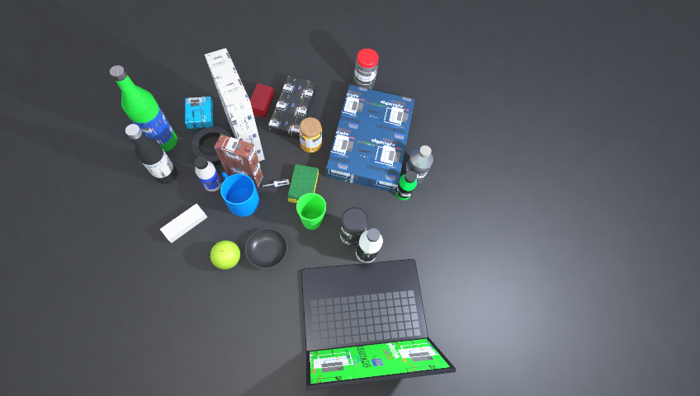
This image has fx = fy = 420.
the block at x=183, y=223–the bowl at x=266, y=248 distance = 22.2 cm
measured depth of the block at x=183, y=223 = 107.4 cm
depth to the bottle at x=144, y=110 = 101.0 cm
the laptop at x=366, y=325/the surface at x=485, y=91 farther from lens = The surface at x=485, y=91
